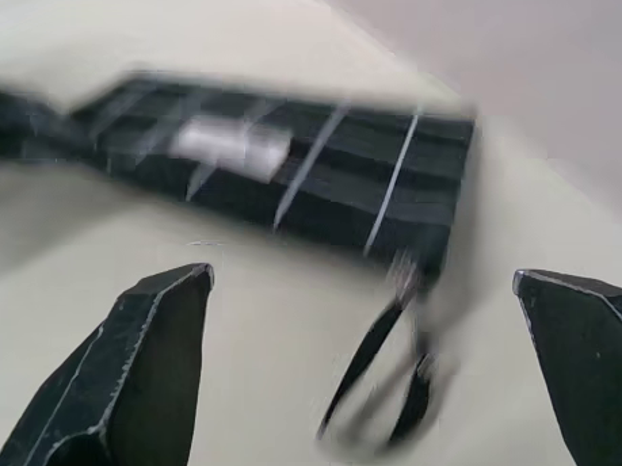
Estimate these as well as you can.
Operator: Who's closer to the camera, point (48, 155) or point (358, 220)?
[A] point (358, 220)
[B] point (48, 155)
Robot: [A]
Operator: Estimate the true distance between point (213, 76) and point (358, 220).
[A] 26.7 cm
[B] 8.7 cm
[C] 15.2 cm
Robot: [C]
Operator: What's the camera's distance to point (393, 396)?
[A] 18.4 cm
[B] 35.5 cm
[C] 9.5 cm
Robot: [A]
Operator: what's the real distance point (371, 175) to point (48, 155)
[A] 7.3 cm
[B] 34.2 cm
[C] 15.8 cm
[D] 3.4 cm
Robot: [C]
